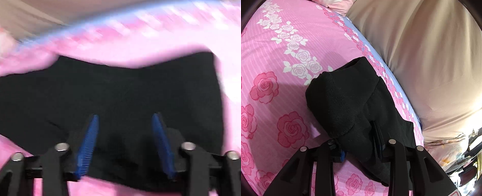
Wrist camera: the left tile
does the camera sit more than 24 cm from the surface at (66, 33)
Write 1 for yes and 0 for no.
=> 1
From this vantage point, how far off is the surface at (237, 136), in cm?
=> ~15.8 cm
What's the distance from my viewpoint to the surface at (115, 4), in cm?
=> ~45.8 cm
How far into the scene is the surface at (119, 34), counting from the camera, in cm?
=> ~40.2 cm
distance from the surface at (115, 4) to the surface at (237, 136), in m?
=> ~0.504 m
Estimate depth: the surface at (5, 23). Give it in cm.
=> ~59.8 cm
